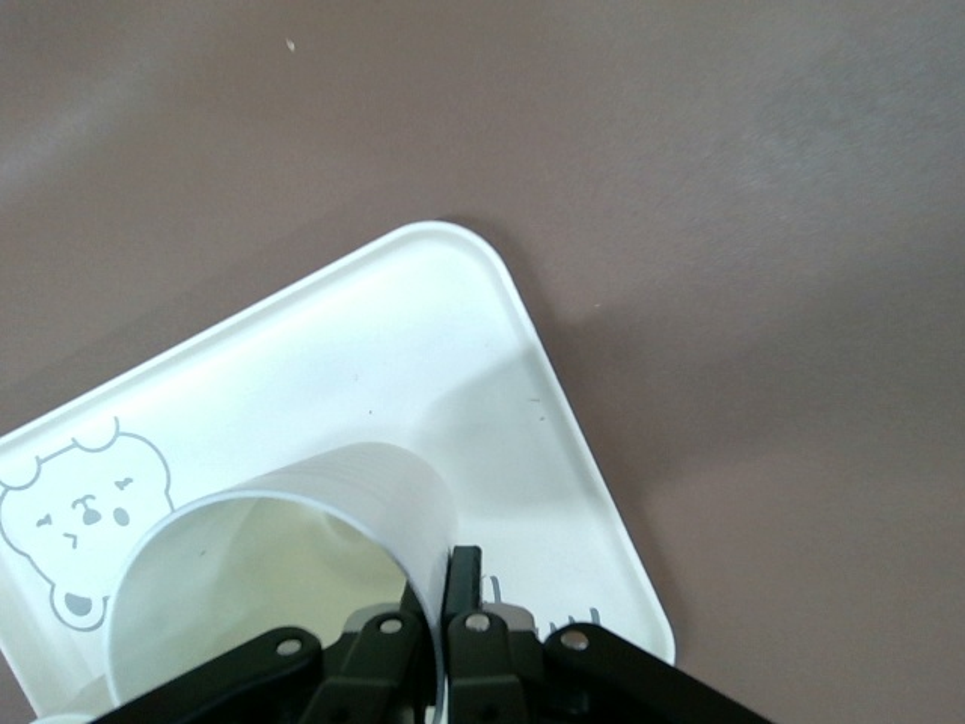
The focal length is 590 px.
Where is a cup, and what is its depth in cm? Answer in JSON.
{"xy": [323, 539], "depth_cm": 20.6}
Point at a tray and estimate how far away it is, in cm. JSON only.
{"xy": [407, 346], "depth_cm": 24.6}
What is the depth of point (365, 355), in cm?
25.0
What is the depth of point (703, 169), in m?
0.219
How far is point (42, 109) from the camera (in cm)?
26.1
